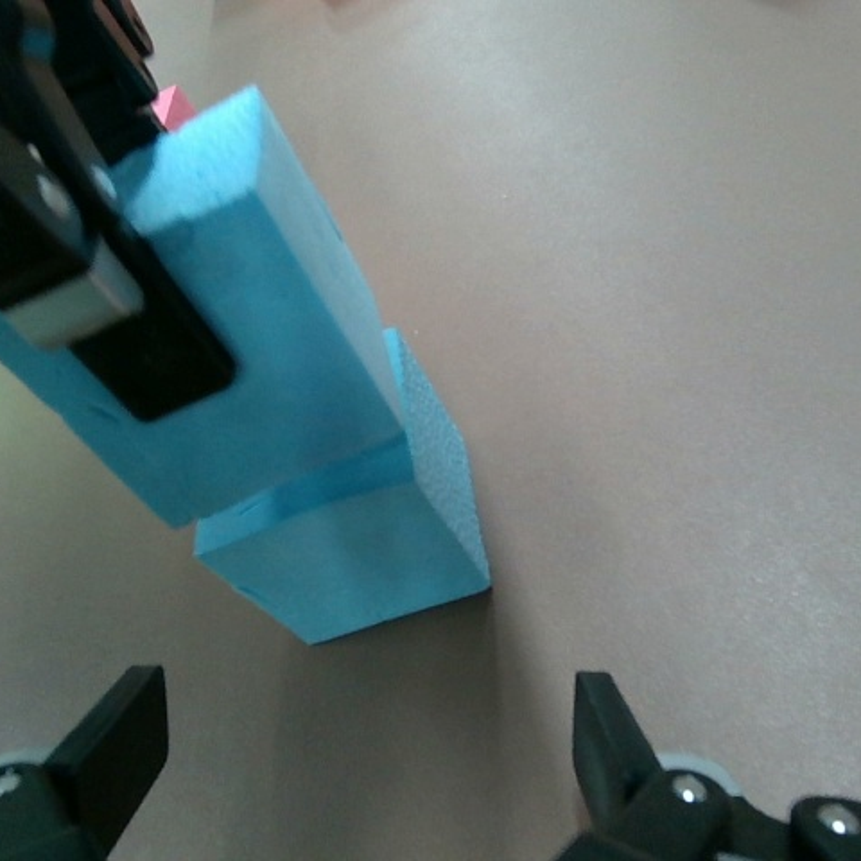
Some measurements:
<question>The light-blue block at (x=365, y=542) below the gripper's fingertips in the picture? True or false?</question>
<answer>False</answer>
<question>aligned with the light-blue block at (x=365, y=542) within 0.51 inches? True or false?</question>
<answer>False</answer>
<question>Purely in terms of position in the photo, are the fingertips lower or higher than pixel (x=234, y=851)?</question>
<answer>Higher</answer>
